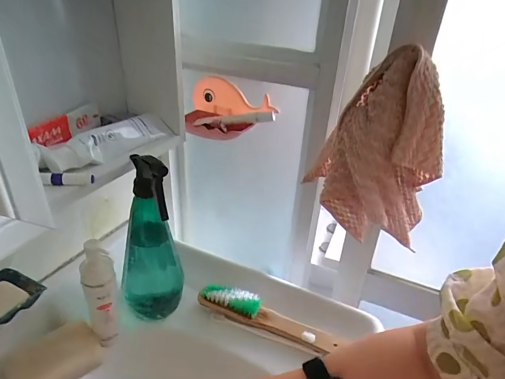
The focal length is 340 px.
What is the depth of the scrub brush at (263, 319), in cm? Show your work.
Opposite edges: (200, 290), (341, 345)
True span parallel to the image plane ≈ 23.4 cm
Span in pixels = √((341 - 200)² + (345 - 290)²) = 151 px
Depth = focal length × true span / span in pixels = 340 × 23.4 / 151 = 52.7 cm
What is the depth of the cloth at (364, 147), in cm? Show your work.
Opposite edges: (435, 64), (339, 225)
True span parallel to the image plane ≈ 24.4 cm
Span in pixels = √((435 - 339)² + (225 - 64)²) = 187 px
Depth = focal length × true span / span in pixels = 340 × 24.4 / 187 = 44.4 cm
